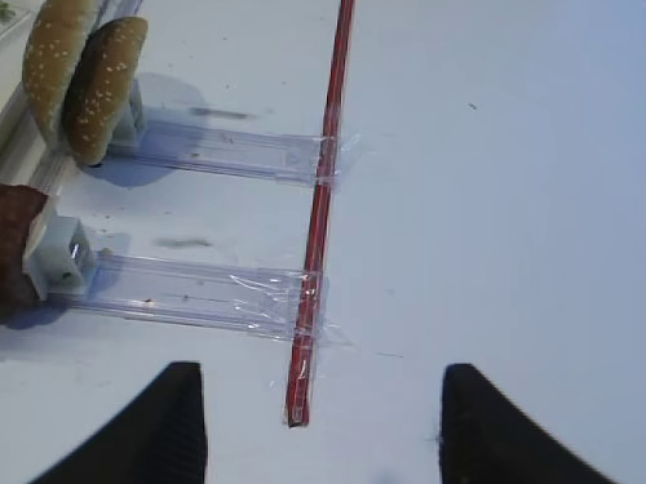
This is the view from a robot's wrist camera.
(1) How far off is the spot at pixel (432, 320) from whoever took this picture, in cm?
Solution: about 31.8 cm
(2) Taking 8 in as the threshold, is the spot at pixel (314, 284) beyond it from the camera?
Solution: yep
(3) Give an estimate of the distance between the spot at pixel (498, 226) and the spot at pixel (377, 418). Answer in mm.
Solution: about 136 mm
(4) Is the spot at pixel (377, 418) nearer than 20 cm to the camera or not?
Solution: nope
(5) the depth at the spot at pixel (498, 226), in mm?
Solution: about 357 mm
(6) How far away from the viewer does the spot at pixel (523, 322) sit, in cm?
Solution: about 32.1 cm
